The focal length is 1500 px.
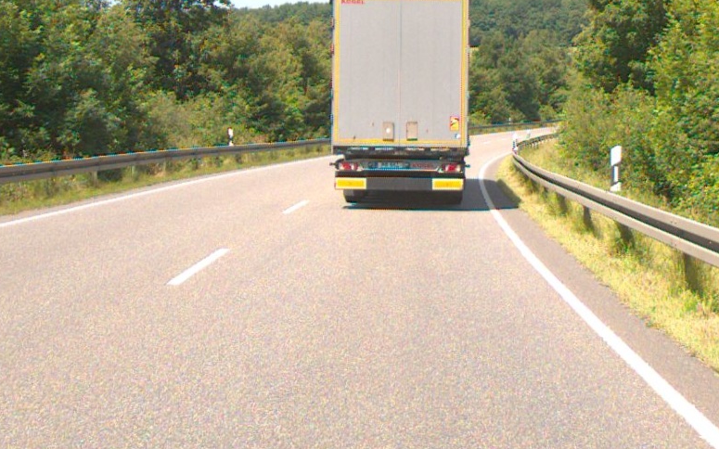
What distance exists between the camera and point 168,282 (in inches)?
583

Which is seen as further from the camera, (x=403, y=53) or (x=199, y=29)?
(x=199, y=29)

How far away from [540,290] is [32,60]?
87.7 ft

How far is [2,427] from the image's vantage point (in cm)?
778

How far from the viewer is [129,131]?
1868 inches

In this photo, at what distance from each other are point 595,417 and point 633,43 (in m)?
57.0

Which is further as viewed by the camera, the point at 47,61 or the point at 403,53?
the point at 47,61

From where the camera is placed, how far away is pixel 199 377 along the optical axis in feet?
30.6

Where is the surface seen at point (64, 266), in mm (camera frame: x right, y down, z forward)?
(-3188, 428, 16416)

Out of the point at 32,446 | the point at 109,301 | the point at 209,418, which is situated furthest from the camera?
the point at 109,301

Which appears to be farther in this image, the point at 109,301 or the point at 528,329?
the point at 109,301

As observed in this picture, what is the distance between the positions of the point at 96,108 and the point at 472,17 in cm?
1540

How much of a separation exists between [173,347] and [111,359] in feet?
2.00

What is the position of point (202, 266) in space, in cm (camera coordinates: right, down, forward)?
(-171, 43, 1647)

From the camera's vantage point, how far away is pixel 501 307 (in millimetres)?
13081

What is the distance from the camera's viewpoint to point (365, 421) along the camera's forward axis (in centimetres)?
801

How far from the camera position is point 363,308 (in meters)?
12.9

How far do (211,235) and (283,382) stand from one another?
1229 centimetres

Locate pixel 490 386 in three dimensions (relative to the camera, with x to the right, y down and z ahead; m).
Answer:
(0.80, 0.93, 9.14)

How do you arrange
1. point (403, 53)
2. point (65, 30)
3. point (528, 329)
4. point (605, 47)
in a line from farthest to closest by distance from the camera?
point (605, 47) > point (65, 30) > point (403, 53) > point (528, 329)

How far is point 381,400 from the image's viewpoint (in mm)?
8602

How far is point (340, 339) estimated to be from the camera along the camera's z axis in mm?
10918

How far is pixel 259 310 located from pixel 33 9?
29.0m
